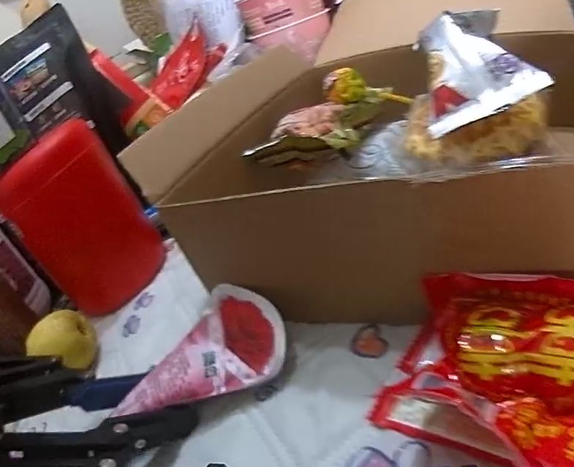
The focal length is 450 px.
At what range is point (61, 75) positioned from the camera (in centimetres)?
39.3

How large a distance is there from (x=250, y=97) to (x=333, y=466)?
258 mm

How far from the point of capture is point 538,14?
29.7 centimetres

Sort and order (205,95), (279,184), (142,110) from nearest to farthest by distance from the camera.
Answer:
(205,95) < (279,184) < (142,110)

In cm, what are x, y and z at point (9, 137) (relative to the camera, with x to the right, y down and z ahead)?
(-20.8, -8.5, 29.1)

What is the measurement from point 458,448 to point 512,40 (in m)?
0.305

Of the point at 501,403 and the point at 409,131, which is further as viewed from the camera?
the point at 409,131

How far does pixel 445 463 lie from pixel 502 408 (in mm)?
40

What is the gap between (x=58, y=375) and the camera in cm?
21.8

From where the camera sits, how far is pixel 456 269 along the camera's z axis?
174mm

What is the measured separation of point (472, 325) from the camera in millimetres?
153

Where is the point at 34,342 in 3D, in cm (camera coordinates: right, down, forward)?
(-18.7, 6.7, 28.6)

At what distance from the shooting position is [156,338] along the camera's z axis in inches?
11.72

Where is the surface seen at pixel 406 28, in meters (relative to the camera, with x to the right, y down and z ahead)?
(0.096, -0.186, 0.361)

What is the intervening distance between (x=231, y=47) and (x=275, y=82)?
120 millimetres

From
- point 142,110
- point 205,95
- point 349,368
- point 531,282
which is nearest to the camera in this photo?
point 531,282

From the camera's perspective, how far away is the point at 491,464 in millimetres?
137

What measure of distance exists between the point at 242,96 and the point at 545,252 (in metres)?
0.239

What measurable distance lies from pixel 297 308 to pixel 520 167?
141 mm

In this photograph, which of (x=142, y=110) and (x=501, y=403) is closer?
(x=501, y=403)

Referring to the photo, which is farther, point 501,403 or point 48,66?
point 48,66

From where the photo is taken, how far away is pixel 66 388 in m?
0.214

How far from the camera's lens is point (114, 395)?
22.3cm
